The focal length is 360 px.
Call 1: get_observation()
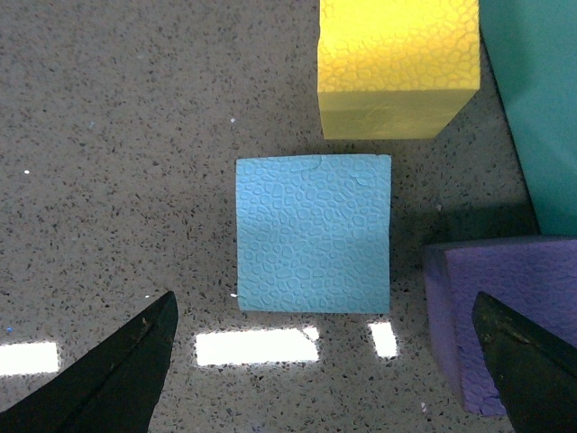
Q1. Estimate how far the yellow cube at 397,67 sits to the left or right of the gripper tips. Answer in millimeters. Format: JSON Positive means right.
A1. {"right_mm": 32}

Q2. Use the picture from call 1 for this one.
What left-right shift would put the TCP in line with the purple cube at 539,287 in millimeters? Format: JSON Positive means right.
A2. {"right_mm": 79}

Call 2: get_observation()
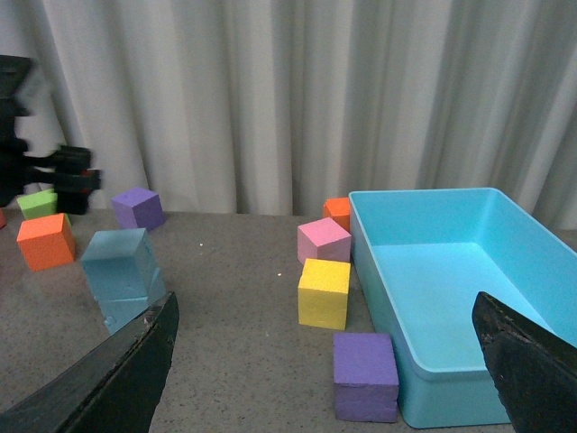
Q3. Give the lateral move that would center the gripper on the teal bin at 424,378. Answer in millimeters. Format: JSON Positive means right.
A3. {"right_mm": 104}

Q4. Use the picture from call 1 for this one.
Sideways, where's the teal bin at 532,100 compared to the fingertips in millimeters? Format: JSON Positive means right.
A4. {"right_mm": 100}

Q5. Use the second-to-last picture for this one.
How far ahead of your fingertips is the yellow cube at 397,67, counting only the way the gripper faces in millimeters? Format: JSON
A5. {"estimate_mm": 66}

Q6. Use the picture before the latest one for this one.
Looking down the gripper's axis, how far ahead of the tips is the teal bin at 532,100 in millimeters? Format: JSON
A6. {"estimate_mm": 88}

